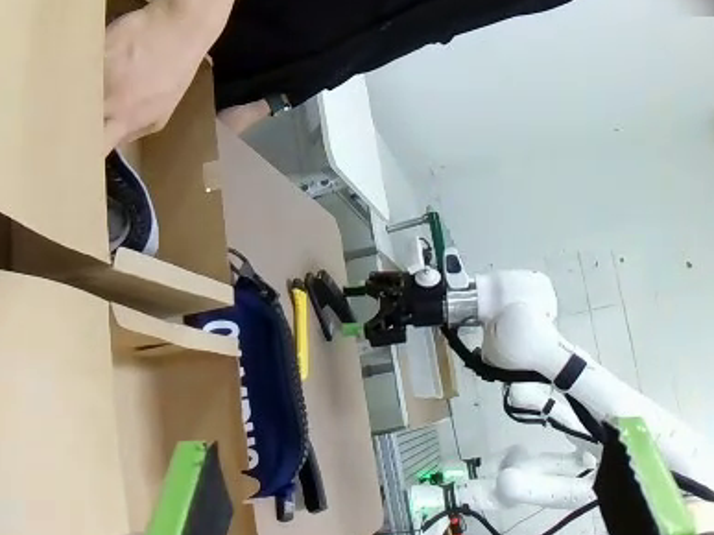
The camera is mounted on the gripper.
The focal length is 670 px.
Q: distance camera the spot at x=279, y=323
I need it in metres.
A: 0.688 metres.
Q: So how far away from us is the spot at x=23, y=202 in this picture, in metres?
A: 0.285 metres.
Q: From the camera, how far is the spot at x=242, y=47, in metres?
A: 0.793 metres.
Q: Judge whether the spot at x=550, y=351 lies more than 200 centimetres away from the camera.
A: No.
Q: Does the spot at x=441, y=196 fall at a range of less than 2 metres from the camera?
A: No.
